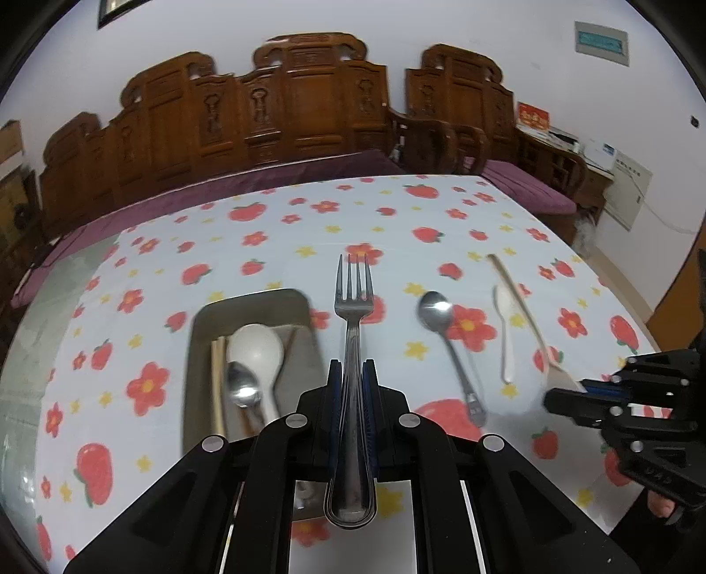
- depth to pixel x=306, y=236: 17 inches
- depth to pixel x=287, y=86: 36 inches
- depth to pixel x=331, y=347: 11 inches
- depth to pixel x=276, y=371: 10 inches
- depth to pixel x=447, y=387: 10 inches
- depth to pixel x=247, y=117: 37 inches
